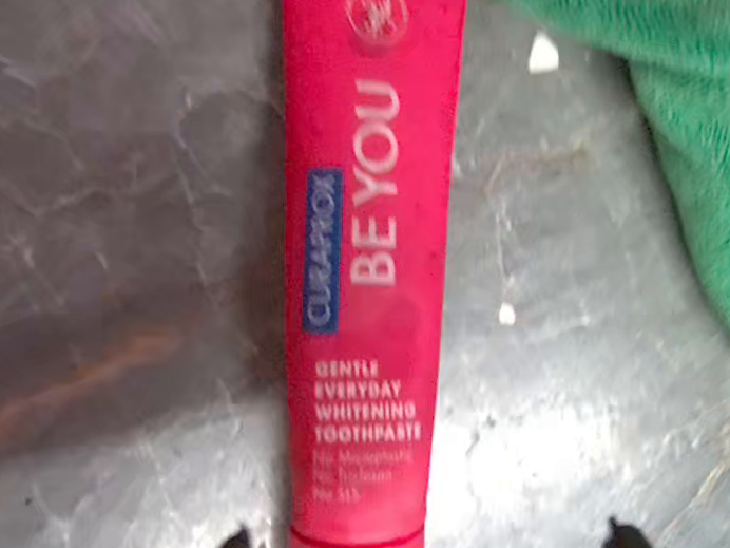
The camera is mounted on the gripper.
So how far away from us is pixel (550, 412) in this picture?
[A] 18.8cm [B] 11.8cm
[A]
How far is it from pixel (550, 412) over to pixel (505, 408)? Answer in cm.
1.3cm
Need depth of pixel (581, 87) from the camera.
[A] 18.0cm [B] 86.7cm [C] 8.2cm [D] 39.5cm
[A]
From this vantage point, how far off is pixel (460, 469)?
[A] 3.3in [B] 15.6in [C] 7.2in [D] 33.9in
[C]
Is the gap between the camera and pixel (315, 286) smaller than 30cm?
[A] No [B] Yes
[B]
